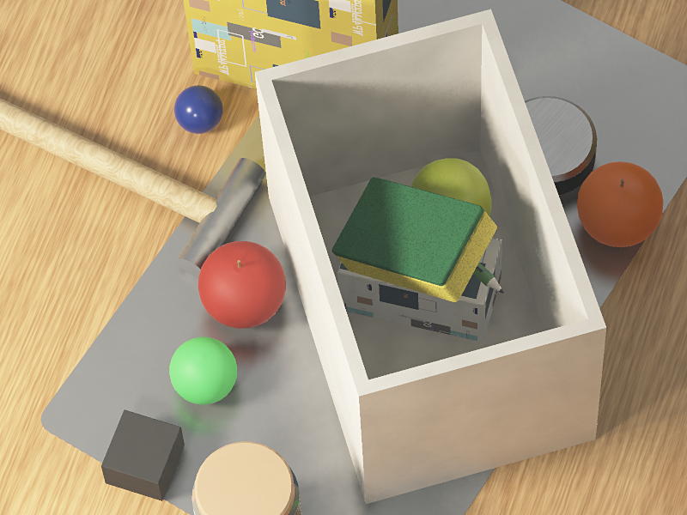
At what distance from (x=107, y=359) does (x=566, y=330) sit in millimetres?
447

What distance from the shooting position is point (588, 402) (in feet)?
8.612

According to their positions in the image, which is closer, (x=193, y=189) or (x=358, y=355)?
(x=358, y=355)

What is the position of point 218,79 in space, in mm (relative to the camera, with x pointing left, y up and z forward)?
(111, 158, 2863)

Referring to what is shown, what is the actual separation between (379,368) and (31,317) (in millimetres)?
303

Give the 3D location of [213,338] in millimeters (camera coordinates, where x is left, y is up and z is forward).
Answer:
(109, -68, 2706)

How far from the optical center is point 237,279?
2701 millimetres

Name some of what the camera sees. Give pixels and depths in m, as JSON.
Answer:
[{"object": "ball", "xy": [203, 370], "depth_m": 2.679}, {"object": "sponge", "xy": [415, 239], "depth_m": 2.581}]

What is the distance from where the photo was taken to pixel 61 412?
2725 mm

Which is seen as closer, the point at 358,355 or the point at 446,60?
the point at 358,355

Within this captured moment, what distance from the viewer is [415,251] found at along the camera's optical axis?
2575 mm

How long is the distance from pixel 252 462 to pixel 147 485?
0.432 ft

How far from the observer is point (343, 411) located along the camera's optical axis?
2.648 metres

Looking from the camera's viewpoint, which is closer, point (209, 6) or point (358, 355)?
point (358, 355)

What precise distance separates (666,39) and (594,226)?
22.5 cm

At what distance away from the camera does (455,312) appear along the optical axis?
269.9 cm

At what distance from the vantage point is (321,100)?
2.663 metres

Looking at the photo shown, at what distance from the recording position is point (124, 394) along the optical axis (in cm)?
273.1
